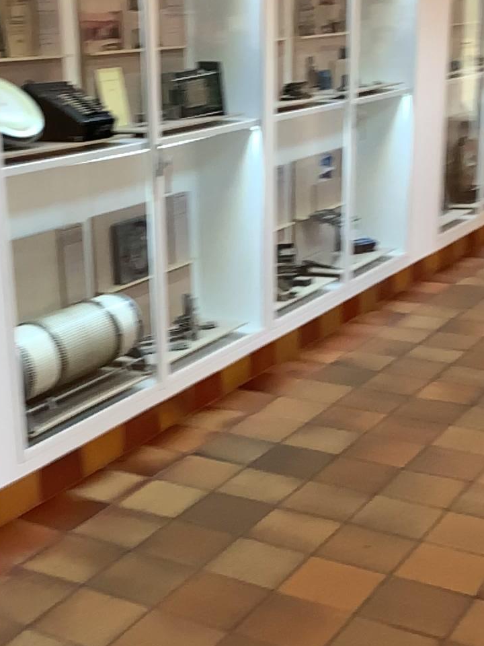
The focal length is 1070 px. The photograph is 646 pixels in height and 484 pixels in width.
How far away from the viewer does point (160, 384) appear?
4.38m

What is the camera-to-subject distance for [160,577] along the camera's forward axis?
10.4ft

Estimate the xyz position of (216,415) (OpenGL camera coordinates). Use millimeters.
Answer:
(-107, -381, -4423)

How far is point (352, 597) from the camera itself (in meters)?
3.03

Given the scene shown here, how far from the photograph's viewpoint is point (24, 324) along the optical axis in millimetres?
3816

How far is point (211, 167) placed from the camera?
4.93 meters

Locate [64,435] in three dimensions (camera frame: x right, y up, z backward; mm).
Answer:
(-637, -404, -3826)

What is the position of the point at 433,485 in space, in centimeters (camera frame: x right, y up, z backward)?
(66, -57, -374)

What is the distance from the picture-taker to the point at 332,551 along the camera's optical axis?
10.8ft

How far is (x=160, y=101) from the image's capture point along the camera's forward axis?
4505 mm

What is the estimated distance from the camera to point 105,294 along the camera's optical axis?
438 cm

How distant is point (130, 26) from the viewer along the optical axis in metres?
4.38
